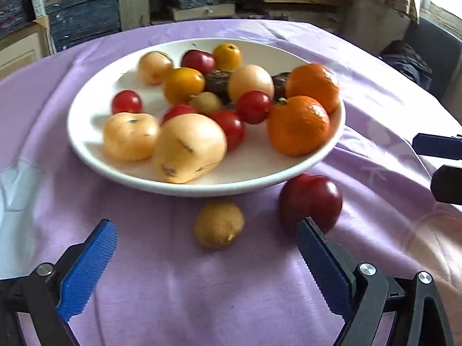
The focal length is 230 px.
Input: Which way should the dark red plum slide to reach the farther side edge of the photo, right or left?
Output: Left
Input: Mirror this picture across its vertical midline: is the dark red plum now right or left of centre?
Output: Left
